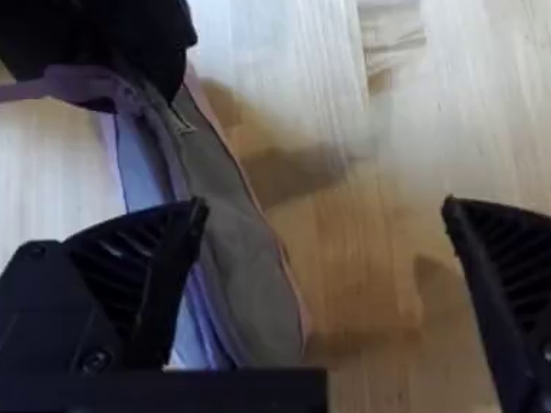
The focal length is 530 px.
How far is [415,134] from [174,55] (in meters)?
0.17

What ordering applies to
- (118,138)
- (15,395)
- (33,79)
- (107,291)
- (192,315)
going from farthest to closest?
(118,138) → (33,79) → (192,315) → (107,291) → (15,395)

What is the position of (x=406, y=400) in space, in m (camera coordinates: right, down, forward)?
(0.080, 0.119, 0.323)

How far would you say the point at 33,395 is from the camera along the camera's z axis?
0.11 m

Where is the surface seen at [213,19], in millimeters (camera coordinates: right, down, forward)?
(-45, -136, 380)

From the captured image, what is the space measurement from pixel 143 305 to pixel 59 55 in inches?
6.20

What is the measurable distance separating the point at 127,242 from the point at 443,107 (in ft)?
0.86

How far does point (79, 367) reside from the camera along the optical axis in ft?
0.37

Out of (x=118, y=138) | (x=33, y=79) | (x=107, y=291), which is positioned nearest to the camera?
(x=107, y=291)

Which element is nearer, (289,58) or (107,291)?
(107,291)

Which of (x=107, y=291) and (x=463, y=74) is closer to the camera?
(x=107, y=291)

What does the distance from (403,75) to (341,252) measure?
0.431 ft

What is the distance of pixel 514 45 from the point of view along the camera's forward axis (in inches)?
13.97

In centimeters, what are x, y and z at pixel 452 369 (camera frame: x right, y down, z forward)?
(11.0, 10.1, 32.3)

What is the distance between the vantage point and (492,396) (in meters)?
0.32

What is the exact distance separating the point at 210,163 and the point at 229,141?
3.01 inches

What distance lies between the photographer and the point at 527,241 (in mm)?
147

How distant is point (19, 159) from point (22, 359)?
29.4cm

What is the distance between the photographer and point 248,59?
1.220 ft

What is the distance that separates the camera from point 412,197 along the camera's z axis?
13.49 inches

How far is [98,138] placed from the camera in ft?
1.22

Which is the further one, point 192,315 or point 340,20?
point 340,20

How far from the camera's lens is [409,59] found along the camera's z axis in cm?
36.0
